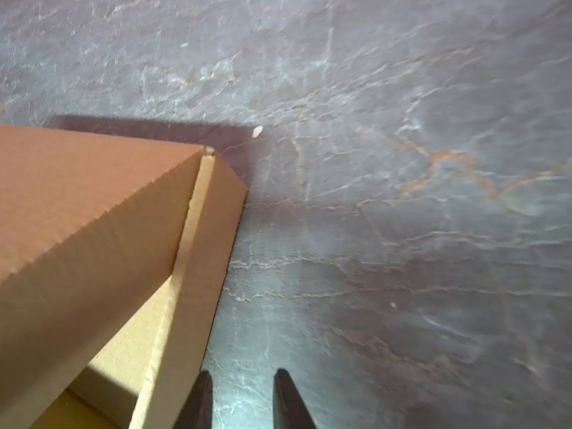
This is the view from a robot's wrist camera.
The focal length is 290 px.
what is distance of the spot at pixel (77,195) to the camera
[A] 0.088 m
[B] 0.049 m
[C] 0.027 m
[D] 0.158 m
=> [A]
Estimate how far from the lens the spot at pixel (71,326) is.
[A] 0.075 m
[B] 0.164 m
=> [A]
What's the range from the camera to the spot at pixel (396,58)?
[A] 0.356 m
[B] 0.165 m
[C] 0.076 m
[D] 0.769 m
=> [B]
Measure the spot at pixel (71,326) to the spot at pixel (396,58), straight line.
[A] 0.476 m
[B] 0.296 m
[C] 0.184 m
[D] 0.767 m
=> [C]
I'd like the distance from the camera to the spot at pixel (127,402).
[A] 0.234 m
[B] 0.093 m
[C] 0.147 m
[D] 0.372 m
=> [C]
